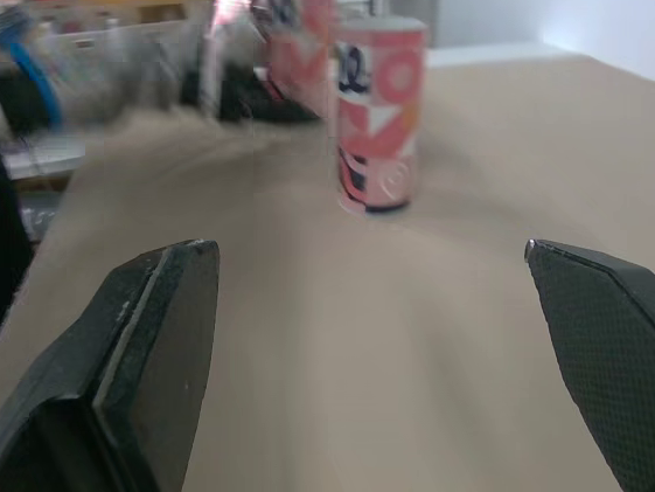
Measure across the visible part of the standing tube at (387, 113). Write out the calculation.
Actual size ≈ 6.3 cm
Endpoints: (337, 112), (418, 114)
Size in pixels = √((418 - 337)² + (114 - 112)²) = 81 px
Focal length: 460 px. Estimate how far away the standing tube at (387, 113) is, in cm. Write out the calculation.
Distance from the camera = focal length · actual size / size in pixels = 460 · 6.3 / 81 = 35.8 cm
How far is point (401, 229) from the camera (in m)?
0.36
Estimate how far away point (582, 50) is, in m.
0.76
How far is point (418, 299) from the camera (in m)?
0.29
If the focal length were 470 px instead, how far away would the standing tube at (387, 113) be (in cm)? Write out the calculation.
Distance from the camera = focal length · actual size / size in pixels = 470 · 6.3 / 81 = 36.6 cm
